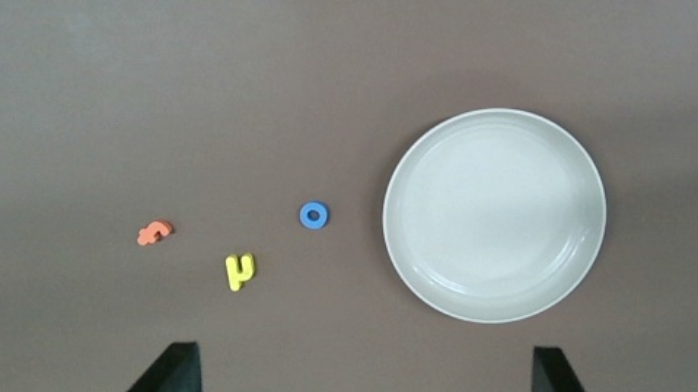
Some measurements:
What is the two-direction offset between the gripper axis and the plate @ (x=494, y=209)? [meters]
0.093m right / 0.032m down
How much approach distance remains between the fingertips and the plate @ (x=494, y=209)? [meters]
0.353m
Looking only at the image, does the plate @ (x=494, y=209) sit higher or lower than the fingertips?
higher
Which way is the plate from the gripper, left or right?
right
